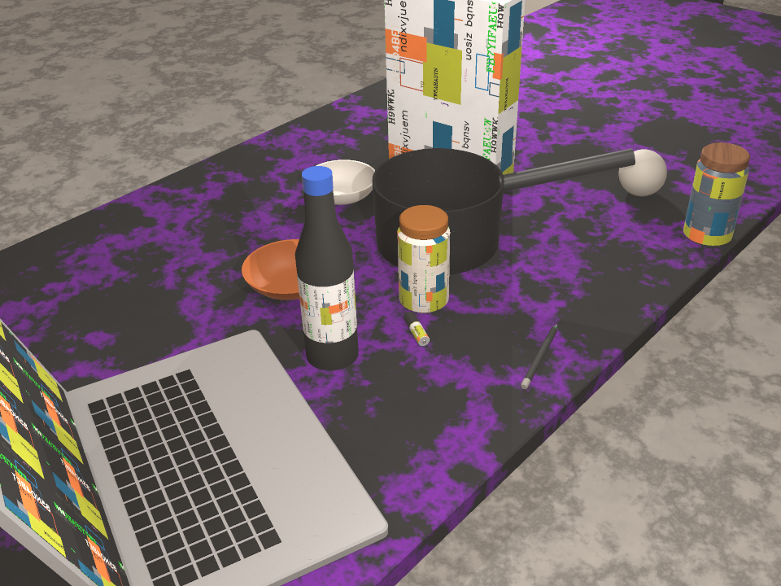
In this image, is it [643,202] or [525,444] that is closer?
[525,444]

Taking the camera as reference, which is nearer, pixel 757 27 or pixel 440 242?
pixel 440 242

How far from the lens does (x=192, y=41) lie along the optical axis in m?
3.794

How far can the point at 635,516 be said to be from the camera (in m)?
1.645

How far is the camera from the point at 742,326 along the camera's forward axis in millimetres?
2098

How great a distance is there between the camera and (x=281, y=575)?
726mm

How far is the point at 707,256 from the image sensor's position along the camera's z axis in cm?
111.3

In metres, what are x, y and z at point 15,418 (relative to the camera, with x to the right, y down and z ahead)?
(-0.302, 0.101, 0.688)

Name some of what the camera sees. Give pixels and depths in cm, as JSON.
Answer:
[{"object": "laptop", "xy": [176, 472], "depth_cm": 82.0}, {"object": "jar", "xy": [424, 259], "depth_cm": 97.8}]

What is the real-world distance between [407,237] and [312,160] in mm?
433

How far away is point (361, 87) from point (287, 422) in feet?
8.653

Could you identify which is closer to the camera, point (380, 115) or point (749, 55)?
point (380, 115)

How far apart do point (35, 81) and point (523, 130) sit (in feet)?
8.854

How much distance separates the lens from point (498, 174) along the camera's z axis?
3.677ft

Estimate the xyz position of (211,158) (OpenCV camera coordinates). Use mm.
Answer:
(-287, -216, 1371)

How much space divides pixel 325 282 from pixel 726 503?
1.144 metres

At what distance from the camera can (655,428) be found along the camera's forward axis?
183.0 centimetres

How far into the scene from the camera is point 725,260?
3.703 feet
